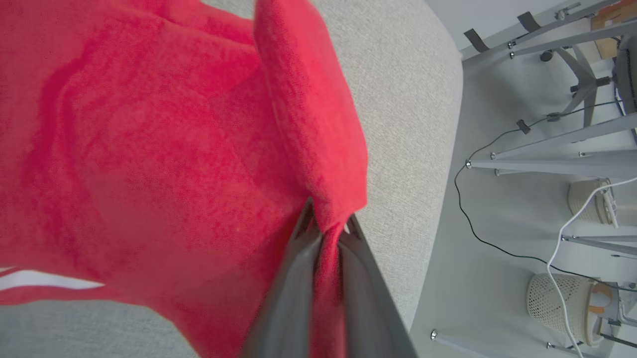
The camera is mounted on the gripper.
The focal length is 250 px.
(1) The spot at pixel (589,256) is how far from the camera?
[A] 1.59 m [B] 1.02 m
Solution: [A]
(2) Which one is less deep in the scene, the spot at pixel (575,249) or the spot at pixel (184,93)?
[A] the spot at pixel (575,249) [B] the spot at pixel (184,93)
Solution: [B]
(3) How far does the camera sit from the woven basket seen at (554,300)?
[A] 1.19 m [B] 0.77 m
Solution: [A]
